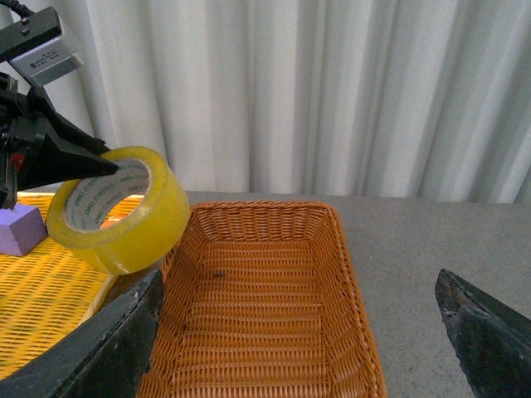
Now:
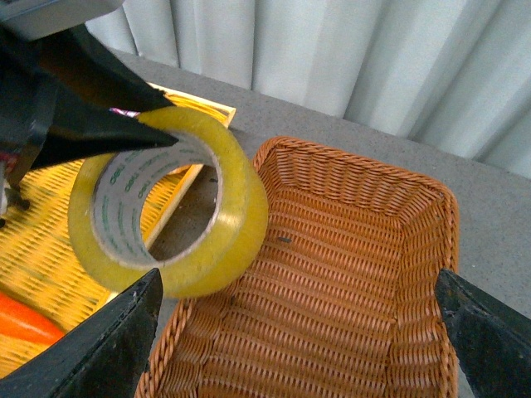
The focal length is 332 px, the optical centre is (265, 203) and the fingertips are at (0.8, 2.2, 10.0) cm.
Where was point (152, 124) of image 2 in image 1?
[101, 157]
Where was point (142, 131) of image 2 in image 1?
[96, 157]
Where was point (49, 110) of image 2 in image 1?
[45, 128]
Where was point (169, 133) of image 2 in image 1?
[112, 161]
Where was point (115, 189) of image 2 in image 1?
[79, 209]
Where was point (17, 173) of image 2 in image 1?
[21, 173]
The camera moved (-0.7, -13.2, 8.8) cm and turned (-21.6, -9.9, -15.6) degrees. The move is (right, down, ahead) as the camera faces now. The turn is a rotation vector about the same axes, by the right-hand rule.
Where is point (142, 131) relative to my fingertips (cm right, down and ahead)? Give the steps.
Match in image 1: (96, 157)
Lens distortion: small
With the camera's turn undone = (96, 157) rotated by (21.6, 9.9, 15.6) degrees = (180, -17)
Shift in y = -17 − 131 = -148 px
Pixels from centre = -17 − 203 = -220 px
Depth = (focal length × move down − pixels from centre × move ahead) ÷ shift = (332 × (-13.2) − (-220) × 8.8) ÷ (-148) = (-4382.4 − (-1936)) ÷ (-148) = -2446.4 ÷ (-148) = 16.5 cm
Right of the camera = (x − centre x) × depth ÷ focal length = (142 − 265) × 16.5 ÷ 332 = -6.1 cm
Down from the camera = (y − centre y) × depth ÷ focal length = (131 − 203) × 16.5 ÷ 332 = -3.6 cm
From the fingertips = (right, down, depth) − fingertips = (-6.1, -3.6, 16.5) − (0.8, 2.2, 10.0) = (-6.9, -5.8, 6.5) cm
Would closing now pinch that exact spot? no
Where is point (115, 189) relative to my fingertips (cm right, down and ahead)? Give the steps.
Match in image 1: (79, 209)
Lens distortion: small
With the camera's turn undone = (79, 209) rotated by (21.6, 9.9, 15.6) degrees = (157, 39)
Shift in y = 39 − 189 = -150 px
Pixels from centre = 39 − 203 = -164 px
Depth = (focal length × move down − pixels from centre × move ahead) ÷ shift = (332 × (-13.2) − (-164) × 8.8) ÷ (-150) = (-4382.4 − (-1443.2)) ÷ (-150) = -2939.2 ÷ (-150) = 19.6 cm
Right of the camera = (x − centre x) × depth ÷ focal length = (115 − 265) × 19.6 ÷ 332 = -8.9 cm
Down from the camera = (y − centre y) × depth ÷ focal length = (189 − 203) × 19.6 ÷ 332 = -0.8 cm
From the fingertips = (right, down, depth) − fingertips = (-8.9, -0.8, 19.6) − (0.8, 2.2, 10.0) = (-9.7, -3.0, 9.6) cm
Would closing now pinch that exact spot? no
